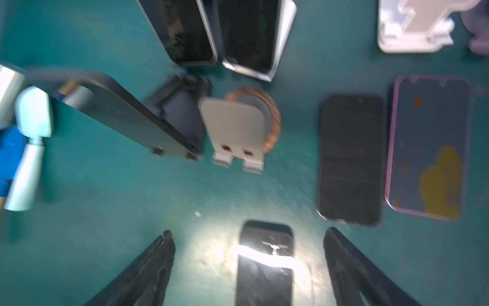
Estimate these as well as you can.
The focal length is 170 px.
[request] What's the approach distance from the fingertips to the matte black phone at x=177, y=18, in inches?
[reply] 6.8in
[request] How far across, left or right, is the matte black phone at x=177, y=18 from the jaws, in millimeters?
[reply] 75mm left
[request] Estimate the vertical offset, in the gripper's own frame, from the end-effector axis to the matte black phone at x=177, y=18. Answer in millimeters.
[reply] 117mm up
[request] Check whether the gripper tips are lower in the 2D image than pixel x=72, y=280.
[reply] no
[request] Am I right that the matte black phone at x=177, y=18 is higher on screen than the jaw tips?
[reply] yes
